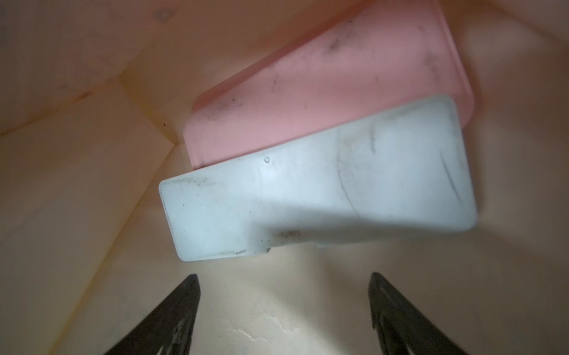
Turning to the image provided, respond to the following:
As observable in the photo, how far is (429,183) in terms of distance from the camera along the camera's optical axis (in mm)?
107

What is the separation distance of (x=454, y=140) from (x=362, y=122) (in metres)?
0.045

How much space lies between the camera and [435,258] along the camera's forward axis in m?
0.114

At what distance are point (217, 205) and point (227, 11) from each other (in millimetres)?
145

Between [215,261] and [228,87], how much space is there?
142 millimetres

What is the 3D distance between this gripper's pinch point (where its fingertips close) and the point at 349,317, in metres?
0.058

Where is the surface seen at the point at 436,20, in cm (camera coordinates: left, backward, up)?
(-9.4, -12.0, 8.6)

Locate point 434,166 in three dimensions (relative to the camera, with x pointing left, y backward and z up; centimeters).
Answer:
(-8.0, -10.5, 0.4)

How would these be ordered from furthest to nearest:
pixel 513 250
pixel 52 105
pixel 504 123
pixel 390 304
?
pixel 52 105 → pixel 504 123 → pixel 513 250 → pixel 390 304

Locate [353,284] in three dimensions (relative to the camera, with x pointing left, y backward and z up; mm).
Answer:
(-47, -127, -66)

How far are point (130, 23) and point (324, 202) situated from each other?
0.179 metres

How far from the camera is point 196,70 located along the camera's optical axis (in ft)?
0.636

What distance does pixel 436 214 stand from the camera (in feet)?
0.355

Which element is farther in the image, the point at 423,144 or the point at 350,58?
the point at 350,58

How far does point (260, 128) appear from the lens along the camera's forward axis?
15.3 centimetres

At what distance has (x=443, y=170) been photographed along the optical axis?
104 millimetres

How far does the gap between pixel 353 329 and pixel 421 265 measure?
5.3 cm

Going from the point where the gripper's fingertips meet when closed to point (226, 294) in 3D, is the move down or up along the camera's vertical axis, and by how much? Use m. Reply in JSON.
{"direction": "down", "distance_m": 0.039}

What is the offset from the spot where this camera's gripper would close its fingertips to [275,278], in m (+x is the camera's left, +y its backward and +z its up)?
(0.005, -0.055, -0.022)

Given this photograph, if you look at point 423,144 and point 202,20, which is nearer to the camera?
point 423,144

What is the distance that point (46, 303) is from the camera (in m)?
0.126

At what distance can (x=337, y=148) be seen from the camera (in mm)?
117

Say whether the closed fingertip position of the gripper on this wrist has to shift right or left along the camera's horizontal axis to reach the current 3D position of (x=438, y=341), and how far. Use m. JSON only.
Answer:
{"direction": "right", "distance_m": 0.046}

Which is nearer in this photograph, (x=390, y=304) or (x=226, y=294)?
(x=390, y=304)

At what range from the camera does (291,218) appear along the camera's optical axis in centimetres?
13.2

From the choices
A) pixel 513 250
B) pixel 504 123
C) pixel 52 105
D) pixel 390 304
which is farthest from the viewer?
pixel 52 105
